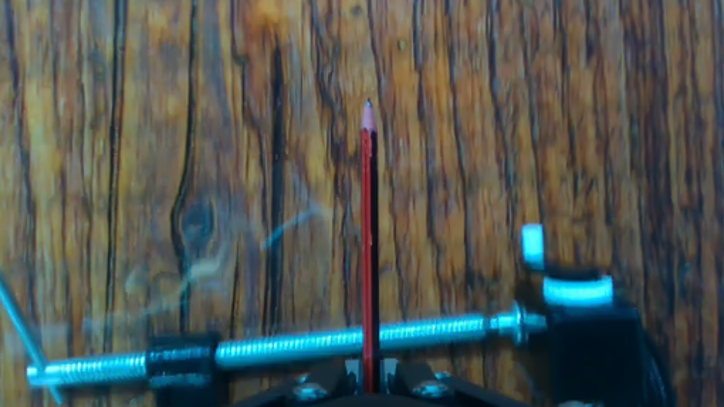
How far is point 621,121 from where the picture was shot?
14.59 inches

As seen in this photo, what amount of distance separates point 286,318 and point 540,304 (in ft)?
0.486

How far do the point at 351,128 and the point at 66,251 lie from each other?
0.183 meters

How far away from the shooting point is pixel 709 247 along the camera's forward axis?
37.2cm

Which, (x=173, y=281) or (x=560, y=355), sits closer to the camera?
(x=560, y=355)

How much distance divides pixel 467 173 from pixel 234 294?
0.509 feet

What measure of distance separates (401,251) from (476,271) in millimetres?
46

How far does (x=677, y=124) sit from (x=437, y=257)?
16.0cm

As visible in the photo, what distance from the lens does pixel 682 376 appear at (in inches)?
14.80

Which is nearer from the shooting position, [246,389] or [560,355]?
[560,355]

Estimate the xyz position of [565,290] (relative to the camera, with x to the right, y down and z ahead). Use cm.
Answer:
(9.8, 4.2, 30.8)

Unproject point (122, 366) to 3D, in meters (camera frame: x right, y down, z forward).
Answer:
(-0.135, 0.092, 0.370)

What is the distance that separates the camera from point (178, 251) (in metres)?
0.383

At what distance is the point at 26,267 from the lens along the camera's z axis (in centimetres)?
38.6

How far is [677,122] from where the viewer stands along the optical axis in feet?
1.213

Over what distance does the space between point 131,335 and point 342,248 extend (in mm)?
135

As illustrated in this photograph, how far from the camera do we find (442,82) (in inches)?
14.70

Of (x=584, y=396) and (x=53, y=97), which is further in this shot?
(x=53, y=97)

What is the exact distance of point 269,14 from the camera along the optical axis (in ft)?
1.232

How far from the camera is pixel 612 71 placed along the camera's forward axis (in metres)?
0.369

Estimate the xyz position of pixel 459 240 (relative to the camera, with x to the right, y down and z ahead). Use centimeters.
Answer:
(5.8, 2.2, 37.7)
